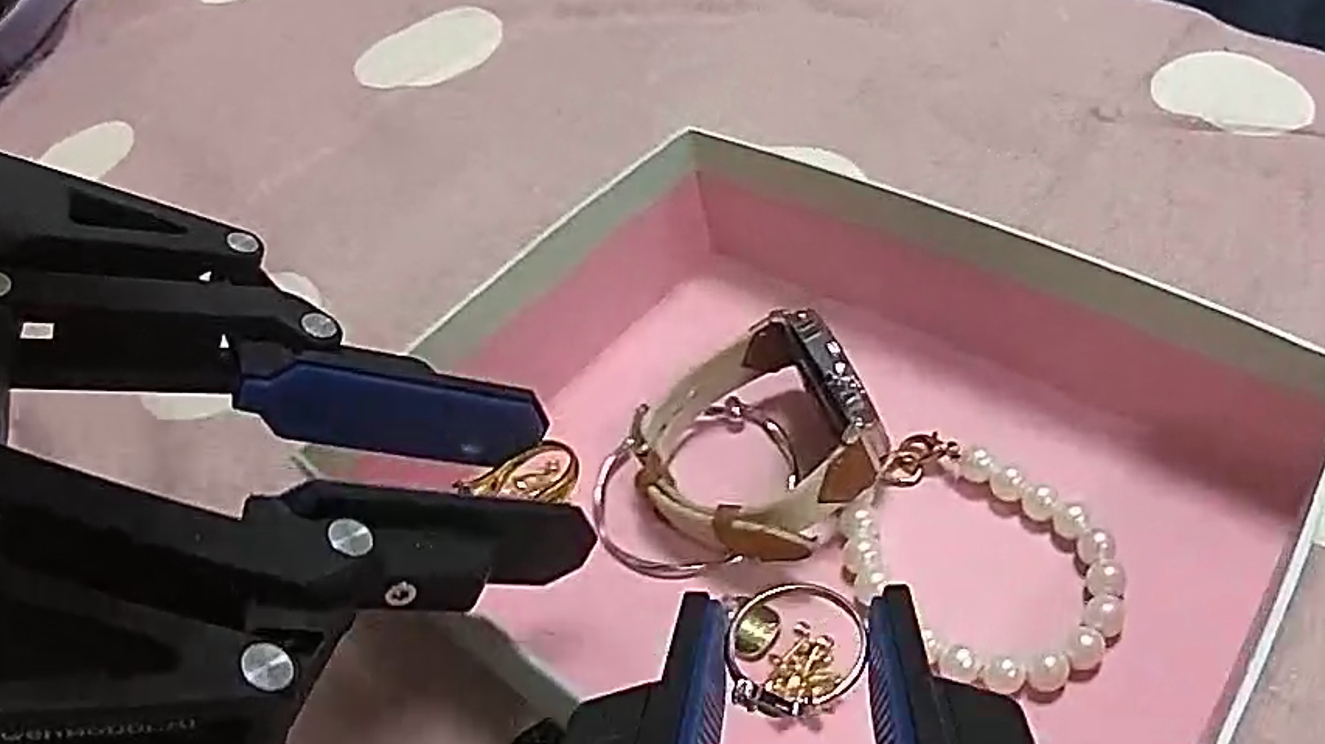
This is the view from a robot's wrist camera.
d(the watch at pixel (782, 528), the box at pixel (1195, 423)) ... 10.8 cm.
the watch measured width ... 5.6 cm.
